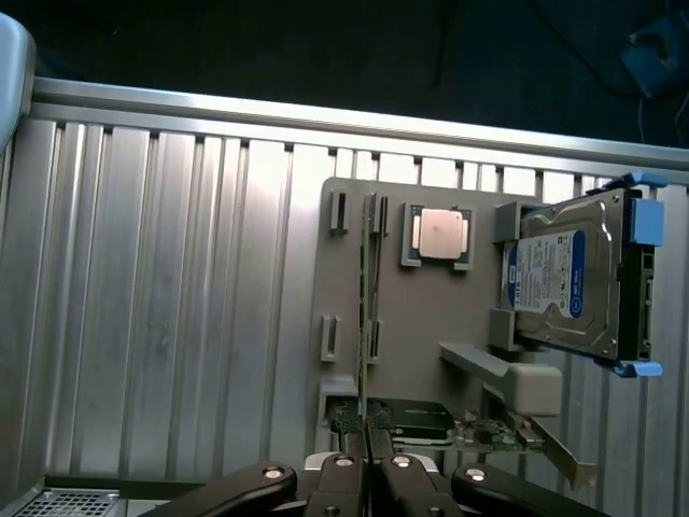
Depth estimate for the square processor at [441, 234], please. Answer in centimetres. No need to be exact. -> 37
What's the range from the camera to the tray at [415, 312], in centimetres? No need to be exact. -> 38
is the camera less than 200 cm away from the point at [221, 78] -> yes
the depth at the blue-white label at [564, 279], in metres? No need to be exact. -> 0.29
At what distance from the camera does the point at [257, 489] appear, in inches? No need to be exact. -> 4
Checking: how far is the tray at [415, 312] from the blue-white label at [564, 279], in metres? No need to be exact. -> 0.13
